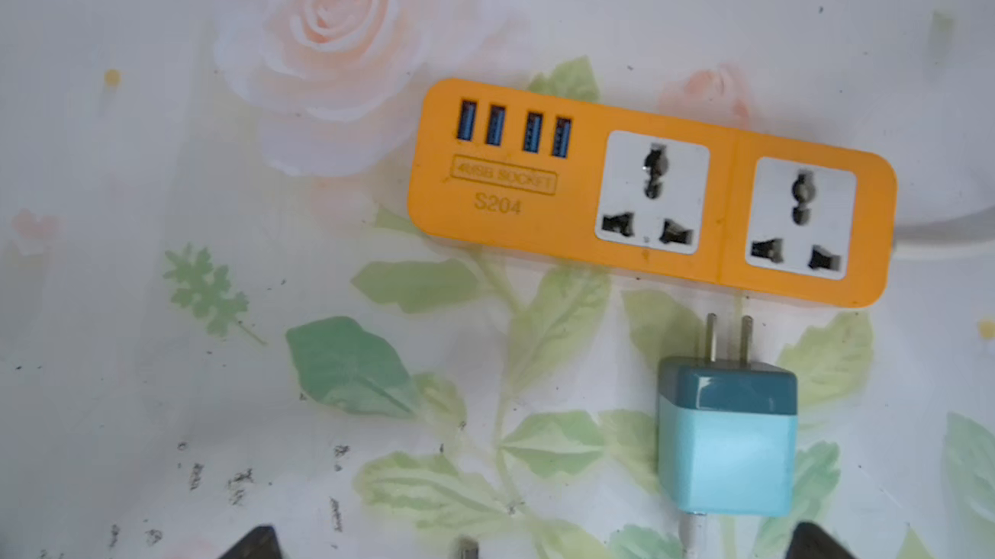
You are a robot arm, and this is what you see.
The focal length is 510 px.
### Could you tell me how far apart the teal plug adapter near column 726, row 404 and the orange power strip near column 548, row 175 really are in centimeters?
9.1 cm

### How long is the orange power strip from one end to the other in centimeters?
15.9 cm

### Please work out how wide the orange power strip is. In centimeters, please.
4.9 cm

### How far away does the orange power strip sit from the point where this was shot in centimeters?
16.8 cm

